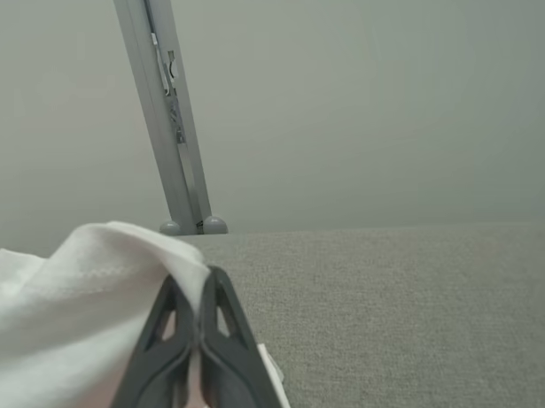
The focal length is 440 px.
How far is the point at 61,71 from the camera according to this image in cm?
62.7

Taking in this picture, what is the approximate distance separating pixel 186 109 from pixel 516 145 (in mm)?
435

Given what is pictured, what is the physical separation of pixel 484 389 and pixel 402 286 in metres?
0.091

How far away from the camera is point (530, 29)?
21.88 inches

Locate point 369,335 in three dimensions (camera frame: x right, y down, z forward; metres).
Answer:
(0.056, 0.078, 0.264)

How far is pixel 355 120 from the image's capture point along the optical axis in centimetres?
62.5

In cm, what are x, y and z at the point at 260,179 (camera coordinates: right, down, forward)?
(-2.1, -3.8, 68.4)

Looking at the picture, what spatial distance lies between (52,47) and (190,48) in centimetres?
20.8

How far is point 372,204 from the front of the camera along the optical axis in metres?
0.676

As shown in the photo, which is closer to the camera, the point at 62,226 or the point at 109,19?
the point at 109,19

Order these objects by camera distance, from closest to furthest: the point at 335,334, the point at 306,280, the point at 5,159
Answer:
the point at 335,334 < the point at 306,280 < the point at 5,159

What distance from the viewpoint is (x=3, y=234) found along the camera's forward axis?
2.541 ft

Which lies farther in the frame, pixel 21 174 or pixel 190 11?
pixel 21 174

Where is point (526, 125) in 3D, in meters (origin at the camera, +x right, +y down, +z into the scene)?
(0.305, -0.094, 0.602)

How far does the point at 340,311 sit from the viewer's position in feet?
0.943

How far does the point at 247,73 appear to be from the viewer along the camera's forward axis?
2.014 ft

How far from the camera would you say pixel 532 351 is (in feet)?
0.820

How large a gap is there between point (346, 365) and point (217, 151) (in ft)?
1.567

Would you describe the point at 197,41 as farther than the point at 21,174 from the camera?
No

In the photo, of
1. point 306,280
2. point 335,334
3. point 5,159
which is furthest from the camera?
point 5,159

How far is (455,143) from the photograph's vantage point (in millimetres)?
622

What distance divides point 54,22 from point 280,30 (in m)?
0.319

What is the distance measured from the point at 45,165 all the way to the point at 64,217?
100mm
